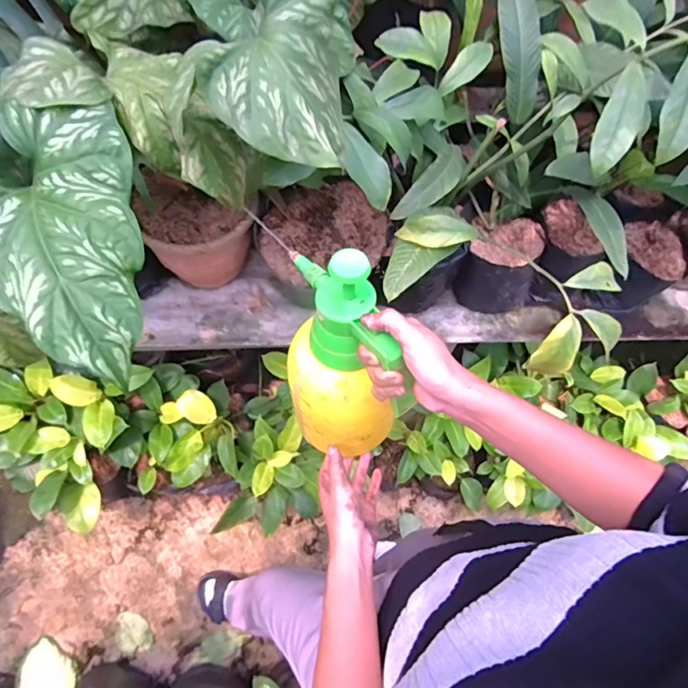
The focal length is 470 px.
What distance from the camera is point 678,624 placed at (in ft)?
0.697

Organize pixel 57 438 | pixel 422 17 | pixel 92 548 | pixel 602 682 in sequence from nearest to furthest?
pixel 602 682, pixel 422 17, pixel 57 438, pixel 92 548

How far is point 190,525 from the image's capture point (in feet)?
3.893

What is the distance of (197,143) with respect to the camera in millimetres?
437

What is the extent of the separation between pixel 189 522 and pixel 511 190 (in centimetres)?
105.5

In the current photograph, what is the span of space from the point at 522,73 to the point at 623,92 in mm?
238

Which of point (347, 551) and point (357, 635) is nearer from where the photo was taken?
point (357, 635)

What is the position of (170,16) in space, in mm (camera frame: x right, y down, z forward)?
(-182, -343, 493)

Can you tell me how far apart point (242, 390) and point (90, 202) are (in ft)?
2.951

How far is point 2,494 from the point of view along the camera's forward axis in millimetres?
1171

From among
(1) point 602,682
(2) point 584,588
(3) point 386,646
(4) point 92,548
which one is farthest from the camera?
(4) point 92,548

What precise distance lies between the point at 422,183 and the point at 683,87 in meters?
0.315

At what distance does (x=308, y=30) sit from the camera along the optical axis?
39.3 cm

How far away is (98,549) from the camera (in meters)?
1.137

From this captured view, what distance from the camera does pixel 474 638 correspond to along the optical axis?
277mm

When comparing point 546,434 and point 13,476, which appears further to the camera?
point 13,476

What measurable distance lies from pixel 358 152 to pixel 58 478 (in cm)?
94.2

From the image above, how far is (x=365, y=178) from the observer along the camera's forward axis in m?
0.519

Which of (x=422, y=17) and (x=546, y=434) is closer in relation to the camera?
(x=546, y=434)

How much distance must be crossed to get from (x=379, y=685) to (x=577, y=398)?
1007mm

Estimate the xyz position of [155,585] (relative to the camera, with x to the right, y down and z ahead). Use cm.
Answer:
(-45.2, 57.9, 112.9)

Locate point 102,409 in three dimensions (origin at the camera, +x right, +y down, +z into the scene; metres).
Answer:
(-0.526, 0.142, 1.027)

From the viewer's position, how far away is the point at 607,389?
3.897 feet
